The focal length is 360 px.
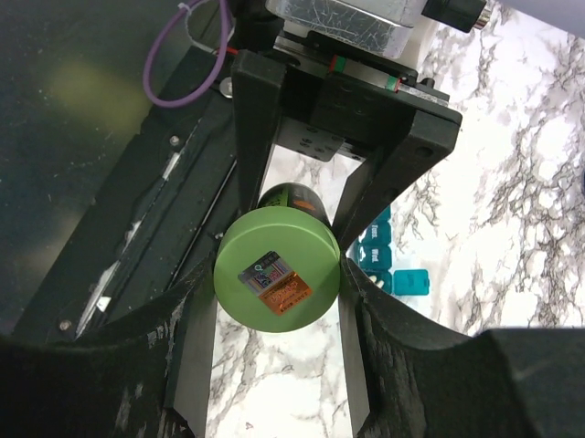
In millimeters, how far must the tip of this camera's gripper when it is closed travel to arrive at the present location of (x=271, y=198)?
60

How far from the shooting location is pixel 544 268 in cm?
45.2

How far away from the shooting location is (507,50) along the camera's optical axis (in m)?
0.54

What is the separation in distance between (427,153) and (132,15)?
1.623ft

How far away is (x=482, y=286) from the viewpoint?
0.44 m

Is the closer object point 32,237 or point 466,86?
point 32,237

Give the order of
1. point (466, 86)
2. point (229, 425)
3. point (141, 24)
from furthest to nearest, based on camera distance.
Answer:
point (466, 86)
point (141, 24)
point (229, 425)

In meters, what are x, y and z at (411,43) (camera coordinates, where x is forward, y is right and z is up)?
(0.137, 0.045, 0.068)

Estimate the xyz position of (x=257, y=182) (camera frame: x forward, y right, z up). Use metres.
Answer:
(0.188, -0.020, 0.020)

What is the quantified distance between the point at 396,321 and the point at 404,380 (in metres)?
0.03

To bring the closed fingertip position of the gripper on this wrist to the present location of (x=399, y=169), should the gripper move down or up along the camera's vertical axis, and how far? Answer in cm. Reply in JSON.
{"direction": "up", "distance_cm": 4.4}

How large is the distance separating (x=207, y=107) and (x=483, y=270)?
0.40 metres

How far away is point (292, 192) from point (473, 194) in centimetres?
36.2

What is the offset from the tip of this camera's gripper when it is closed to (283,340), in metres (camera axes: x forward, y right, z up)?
(0.250, -0.006, -0.114)

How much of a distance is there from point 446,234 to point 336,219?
11.03 inches

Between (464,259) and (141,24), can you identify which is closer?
(464,259)

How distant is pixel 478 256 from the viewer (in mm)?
447

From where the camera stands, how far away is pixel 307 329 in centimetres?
40.4

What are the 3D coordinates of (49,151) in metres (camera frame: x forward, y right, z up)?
(0.423, -0.293, 0.084)

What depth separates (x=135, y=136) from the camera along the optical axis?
43.8 centimetres

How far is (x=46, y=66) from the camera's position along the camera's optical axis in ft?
1.48

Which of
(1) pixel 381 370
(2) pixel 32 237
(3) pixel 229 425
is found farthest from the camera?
(2) pixel 32 237

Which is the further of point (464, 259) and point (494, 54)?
point (494, 54)

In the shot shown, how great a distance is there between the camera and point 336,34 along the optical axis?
0.10m

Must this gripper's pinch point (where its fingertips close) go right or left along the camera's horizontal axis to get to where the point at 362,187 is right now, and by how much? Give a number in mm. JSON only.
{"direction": "right", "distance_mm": 42}

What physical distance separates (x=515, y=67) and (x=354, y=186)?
479 mm

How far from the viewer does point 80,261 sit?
39.6cm
